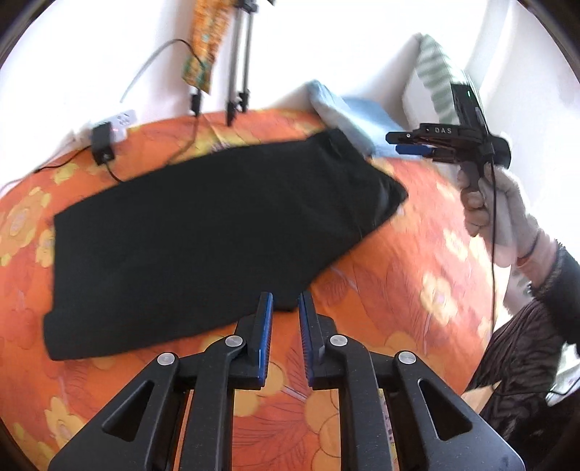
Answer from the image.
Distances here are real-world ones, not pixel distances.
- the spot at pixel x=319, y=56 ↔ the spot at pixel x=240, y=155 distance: 379 millimetres
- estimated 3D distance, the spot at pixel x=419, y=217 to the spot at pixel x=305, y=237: 237 millimetres
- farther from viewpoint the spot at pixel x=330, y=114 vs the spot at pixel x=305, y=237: The spot at pixel x=330, y=114
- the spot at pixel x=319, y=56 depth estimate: 406 millimetres
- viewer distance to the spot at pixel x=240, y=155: 298 millimetres
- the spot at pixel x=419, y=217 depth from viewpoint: 334 millimetres
